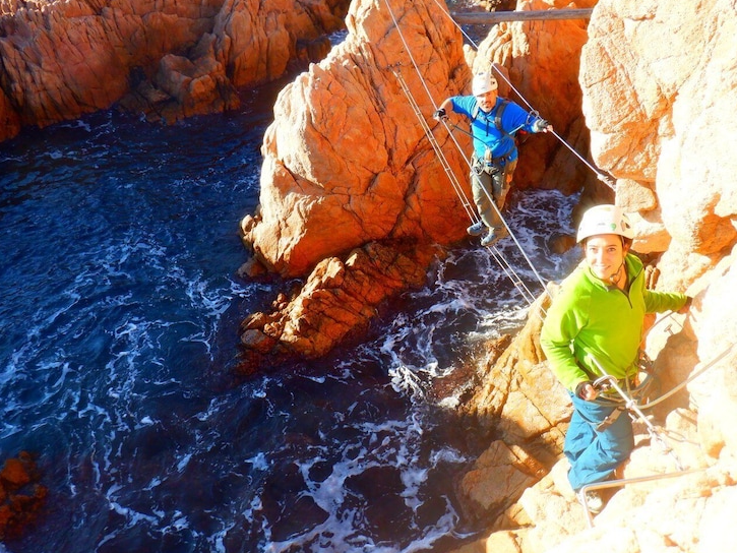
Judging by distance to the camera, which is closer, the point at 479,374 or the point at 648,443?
the point at 648,443

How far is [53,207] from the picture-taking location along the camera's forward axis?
70.2 feet

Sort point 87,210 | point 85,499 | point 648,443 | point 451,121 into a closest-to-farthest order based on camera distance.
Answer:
point 648,443
point 85,499
point 451,121
point 87,210

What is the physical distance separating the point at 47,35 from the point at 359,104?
63.1 feet

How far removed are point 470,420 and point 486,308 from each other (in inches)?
149

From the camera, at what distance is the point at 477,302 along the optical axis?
15191mm

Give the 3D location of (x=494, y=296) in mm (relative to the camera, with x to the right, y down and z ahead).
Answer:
(3378, 532, 15270)

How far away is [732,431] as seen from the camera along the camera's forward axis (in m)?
5.01

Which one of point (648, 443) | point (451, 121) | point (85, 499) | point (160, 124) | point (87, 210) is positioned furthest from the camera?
point (160, 124)

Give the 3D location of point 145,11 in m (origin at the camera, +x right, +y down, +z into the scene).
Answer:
(-10.93, -13.00, 28.08)

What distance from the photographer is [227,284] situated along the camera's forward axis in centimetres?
1692

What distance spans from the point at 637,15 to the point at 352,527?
9764 mm

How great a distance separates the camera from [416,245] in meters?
16.1

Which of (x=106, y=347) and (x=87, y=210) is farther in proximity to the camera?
(x=87, y=210)

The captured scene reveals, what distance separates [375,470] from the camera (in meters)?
11.9

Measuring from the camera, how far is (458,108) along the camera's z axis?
10.7 metres

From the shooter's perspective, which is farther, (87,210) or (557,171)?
(87,210)

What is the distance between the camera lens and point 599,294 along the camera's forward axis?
561cm

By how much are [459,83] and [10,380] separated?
47.1 ft

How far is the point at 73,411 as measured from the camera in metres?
13.9

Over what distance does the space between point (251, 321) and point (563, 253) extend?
865 cm

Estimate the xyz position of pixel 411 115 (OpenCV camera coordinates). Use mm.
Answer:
(1161, -4374, 15512)

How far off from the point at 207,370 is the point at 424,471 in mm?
6117
